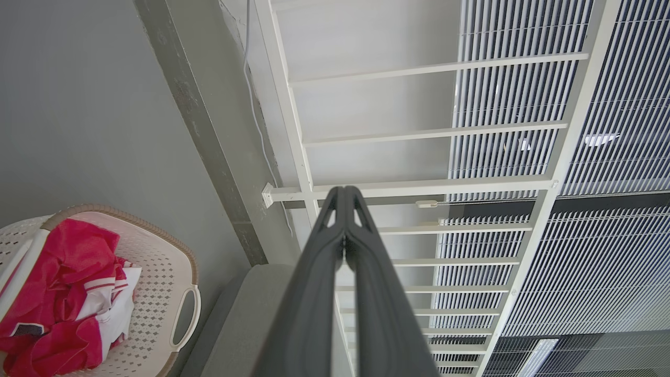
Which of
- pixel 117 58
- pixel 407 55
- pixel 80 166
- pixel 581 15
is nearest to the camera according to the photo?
pixel 80 166

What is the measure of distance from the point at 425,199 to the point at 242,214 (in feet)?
2.240

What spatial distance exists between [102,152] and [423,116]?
0.952 metres

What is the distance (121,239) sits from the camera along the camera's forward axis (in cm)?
40.4

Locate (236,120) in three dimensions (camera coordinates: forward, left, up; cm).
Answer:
(77.7, 29.4, 18.2)

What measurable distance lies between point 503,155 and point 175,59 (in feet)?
3.201

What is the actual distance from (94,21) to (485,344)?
6.148ft

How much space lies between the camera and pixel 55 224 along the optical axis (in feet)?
0.865

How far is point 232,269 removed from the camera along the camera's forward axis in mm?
828

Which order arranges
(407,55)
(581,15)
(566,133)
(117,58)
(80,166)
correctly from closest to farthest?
(80,166) → (117,58) → (581,15) → (566,133) → (407,55)

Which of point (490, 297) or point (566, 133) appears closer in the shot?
point (566, 133)

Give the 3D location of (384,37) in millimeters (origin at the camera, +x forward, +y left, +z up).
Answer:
(845, -172, 476)

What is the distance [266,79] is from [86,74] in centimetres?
56.7

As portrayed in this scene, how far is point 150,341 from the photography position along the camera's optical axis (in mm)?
415

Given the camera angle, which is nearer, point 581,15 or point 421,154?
point 581,15

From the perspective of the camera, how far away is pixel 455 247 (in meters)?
1.069

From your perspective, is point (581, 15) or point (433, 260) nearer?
point (581, 15)

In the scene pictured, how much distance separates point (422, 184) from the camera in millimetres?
867

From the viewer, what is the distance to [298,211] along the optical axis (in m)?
1.215

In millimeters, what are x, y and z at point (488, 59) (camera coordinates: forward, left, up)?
(691, -429, 334)

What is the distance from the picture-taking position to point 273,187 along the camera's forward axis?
103.1 cm

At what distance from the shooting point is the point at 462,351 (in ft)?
4.352

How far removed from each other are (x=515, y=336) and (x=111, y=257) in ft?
6.065
